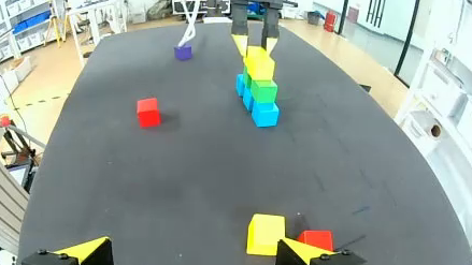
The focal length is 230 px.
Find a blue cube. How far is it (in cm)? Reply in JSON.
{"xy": [266, 113], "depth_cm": 31.4}
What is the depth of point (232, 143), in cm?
30.7
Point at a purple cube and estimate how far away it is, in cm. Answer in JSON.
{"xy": [182, 52], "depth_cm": 47.5}
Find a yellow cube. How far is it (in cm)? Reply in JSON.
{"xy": [266, 229], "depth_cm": 19.3}
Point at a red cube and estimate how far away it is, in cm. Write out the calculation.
Pixel: (146, 107)
Opposite edges: (145, 99), (151, 127)
Size in pixels = √((151 - 145)² + (127 - 99)²) = 29 px
Actual size ≈ 4.2 cm
Depth = focal length · actual size / size in pixels = 230 · 4.2 / 29 = 33.3 cm
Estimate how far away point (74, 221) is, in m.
0.226
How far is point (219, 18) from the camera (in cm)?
231.5
